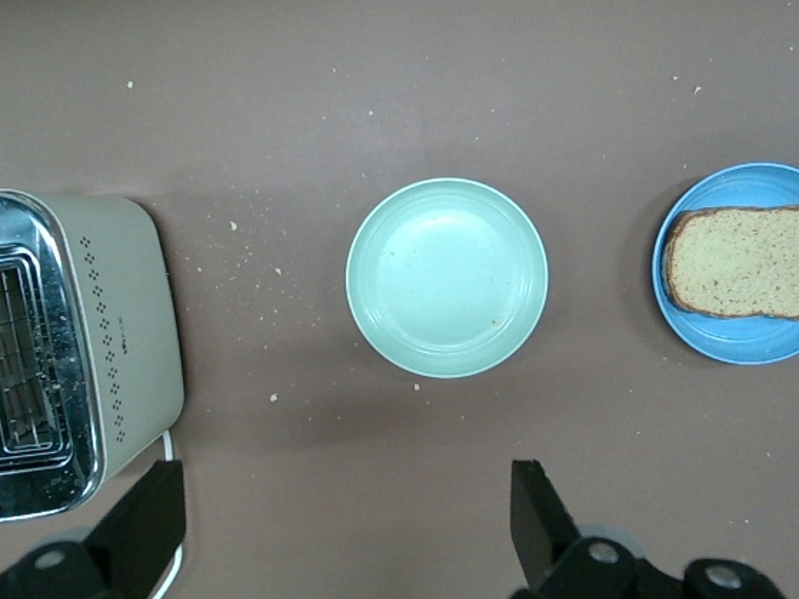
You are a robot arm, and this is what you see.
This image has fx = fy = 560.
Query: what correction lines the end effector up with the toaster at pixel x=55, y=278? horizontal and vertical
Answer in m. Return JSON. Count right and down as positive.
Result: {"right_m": -0.229, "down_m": -0.030}
